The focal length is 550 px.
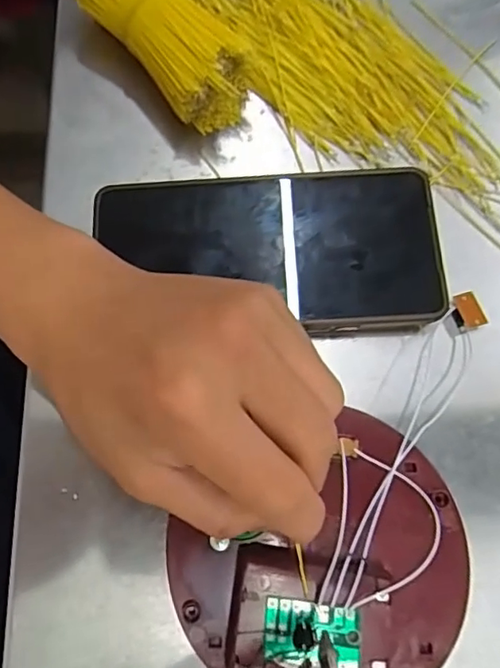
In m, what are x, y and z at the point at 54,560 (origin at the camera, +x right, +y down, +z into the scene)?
(-0.147, 0.169, 0.408)

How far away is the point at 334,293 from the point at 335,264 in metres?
0.014

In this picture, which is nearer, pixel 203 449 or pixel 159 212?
pixel 203 449

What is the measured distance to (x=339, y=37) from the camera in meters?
0.299

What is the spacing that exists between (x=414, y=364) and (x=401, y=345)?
1.1 centimetres

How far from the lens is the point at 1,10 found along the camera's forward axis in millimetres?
721

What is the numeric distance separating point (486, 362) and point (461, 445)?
0.042m

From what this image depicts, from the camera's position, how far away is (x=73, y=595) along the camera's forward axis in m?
0.402

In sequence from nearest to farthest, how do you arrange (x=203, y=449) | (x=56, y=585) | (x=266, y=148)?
(x=203, y=449) → (x=266, y=148) → (x=56, y=585)

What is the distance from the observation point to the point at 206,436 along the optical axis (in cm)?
16.1

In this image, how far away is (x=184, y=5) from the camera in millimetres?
274

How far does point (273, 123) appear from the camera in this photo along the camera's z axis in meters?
0.292

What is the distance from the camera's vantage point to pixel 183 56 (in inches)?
10.31

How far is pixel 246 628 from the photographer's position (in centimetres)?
21.4

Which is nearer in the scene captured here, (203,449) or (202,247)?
(203,449)

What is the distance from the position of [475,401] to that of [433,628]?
3.93 inches

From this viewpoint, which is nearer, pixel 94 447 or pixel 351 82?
pixel 94 447

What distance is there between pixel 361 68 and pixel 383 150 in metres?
0.047

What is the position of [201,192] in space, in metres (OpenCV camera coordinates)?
(-0.024, -0.070, 0.268)

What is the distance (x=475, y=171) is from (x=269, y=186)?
10.9 centimetres

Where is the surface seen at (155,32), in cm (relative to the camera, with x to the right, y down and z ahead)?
(-4.8, -15.1, 26.8)

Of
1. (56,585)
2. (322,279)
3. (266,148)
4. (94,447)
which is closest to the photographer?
(94,447)

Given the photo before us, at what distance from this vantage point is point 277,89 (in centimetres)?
29.2
